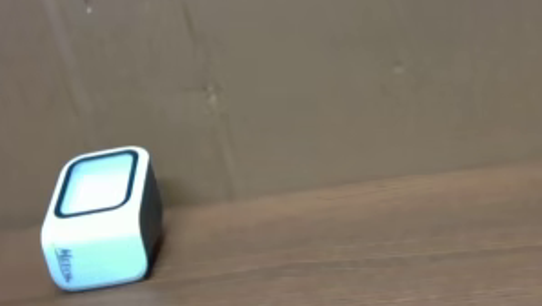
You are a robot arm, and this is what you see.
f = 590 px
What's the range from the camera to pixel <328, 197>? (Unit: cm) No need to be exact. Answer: 61 centimeters.
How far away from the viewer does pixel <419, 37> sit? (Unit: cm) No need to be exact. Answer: 56 centimeters or so.
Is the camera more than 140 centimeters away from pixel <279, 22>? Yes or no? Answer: no
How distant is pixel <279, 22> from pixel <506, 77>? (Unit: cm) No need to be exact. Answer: They're about 23 centimeters apart.
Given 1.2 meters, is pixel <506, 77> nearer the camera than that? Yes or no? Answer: yes
